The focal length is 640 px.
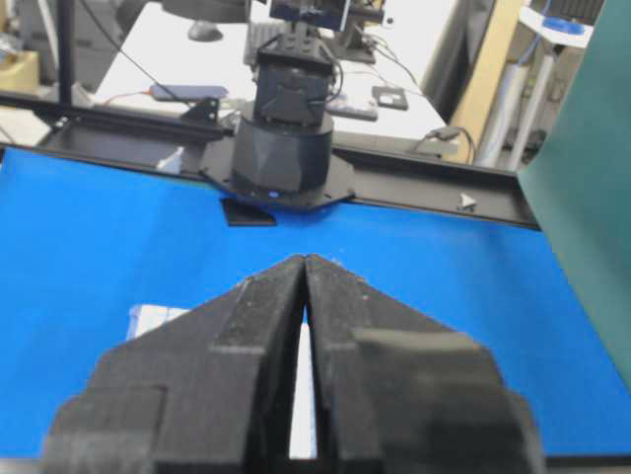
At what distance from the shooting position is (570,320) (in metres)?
0.602

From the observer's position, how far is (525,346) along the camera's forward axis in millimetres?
556

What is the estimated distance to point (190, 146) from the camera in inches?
34.23

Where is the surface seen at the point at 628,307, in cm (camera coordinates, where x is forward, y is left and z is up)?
(52.5, -26.0, -5.0)

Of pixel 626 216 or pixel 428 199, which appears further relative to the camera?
pixel 428 199

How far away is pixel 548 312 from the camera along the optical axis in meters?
0.608

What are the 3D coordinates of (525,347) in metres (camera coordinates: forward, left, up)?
(0.554, -0.185, -0.087)

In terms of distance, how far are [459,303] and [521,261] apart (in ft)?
0.424

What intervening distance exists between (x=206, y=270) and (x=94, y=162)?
0.795 feet

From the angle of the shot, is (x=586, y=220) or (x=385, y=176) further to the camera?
(x=385, y=176)

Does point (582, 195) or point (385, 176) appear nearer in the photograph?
point (582, 195)

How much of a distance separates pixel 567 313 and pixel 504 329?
0.270ft

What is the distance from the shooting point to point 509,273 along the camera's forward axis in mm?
657

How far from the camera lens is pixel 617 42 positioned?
0.538 m

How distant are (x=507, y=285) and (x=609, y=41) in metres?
0.239

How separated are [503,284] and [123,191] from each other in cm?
40.0

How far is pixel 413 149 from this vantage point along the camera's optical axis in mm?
1110

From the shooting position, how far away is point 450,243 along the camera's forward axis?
69.0 centimetres

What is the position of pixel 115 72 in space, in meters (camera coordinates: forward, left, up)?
(1.148, 0.351, 0.311)

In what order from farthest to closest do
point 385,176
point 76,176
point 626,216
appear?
point 385,176 > point 76,176 > point 626,216

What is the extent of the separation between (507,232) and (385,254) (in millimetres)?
174

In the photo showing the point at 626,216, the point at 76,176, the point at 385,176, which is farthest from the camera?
the point at 385,176

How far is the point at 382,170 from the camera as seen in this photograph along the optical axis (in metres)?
0.897
